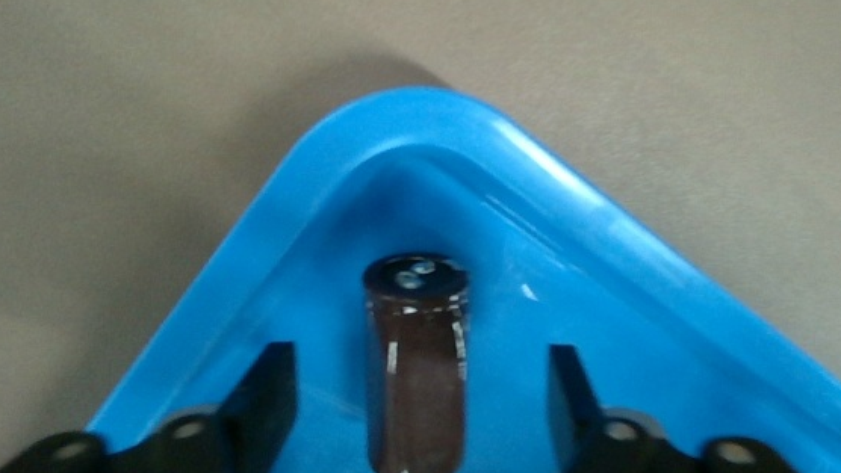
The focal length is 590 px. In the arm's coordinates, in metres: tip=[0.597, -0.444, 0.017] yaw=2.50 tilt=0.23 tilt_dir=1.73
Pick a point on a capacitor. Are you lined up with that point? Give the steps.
Capacitor: at (416, 372)
Where the gripper would land: (420, 389)
Gap right in the picture ≈ -0.002 m
Gap up in the picture ≈ 0.011 m
Picture right, in the arm's axes = (cos(yaw), sin(yaw)) = (cos(2.50), sin(2.50)) = (-0.801, 0.598)
Picture up, in the arm's axes = (-sin(yaw), cos(yaw)) = (-0.598, -0.801)
Move = gap right × picture right + gap up × picture up = -0.002 × (-0.801, 0.598) + 0.011 × (-0.598, -0.801) = (-0.005, -0.010) m
New position = tip + move = (0.597, -0.444) + (-0.005, -0.010) = (0.592, -0.454) m
Length of the move = √((-0.005)² + (-0.010)²) = 0.011 m
Lined up (within 0.02 m)? 0.011 < 0.02, so yes
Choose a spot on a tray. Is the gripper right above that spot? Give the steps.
Tray: at (604, 215)
Where the gripper would land: (420, 389)
Gap right in the picture ≈ 0.046 m
Gap up in the picture ≈ 0.053 m
Picture right, in the arm's axes = (cos(yaw), sin(yaw)) = (cos(2.50), sin(2.50)) = (-0.801, 0.598)
Picture up, in the arm's axes = (-sin(yaw), cos(yaw)) = (-0.598, -0.801)
Move = gap right × picture right + gap up × picture up = 0.046 × (-0.801, 0.598) + 0.053 × (-0.598, -0.801) = (-0.069, -0.015) m
New position = tip + move = (0.597, -0.444) + (-0.069, -0.015) = (0.528, -0.459) m
Length of the move = √((-0.069)² + (-0.015)²) = 0.071 m
Lined up (within 0.02 m)? 0.071 ≥ 0.02, so no
